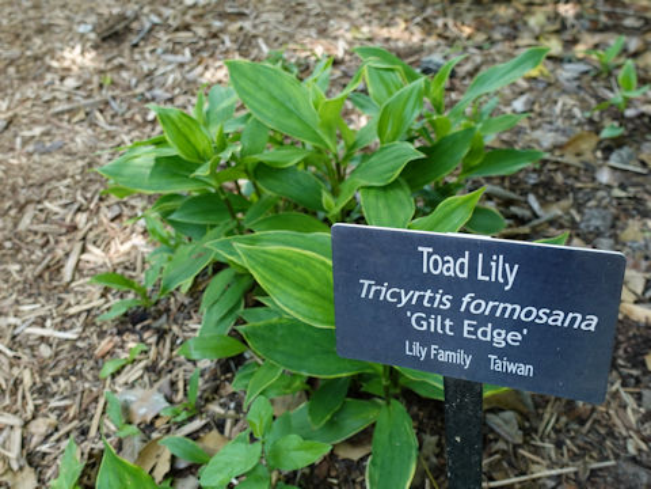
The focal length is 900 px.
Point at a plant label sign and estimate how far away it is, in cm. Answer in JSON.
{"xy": [479, 309], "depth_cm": 42.3}
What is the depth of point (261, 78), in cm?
57.0
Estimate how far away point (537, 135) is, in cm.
75.0
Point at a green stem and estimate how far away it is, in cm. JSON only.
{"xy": [231, 209], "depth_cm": 59.5}
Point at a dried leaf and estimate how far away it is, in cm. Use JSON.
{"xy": [143, 404], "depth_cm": 58.9}
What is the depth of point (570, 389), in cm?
42.6
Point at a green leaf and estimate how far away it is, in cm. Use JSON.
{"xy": [300, 348], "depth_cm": 51.4}
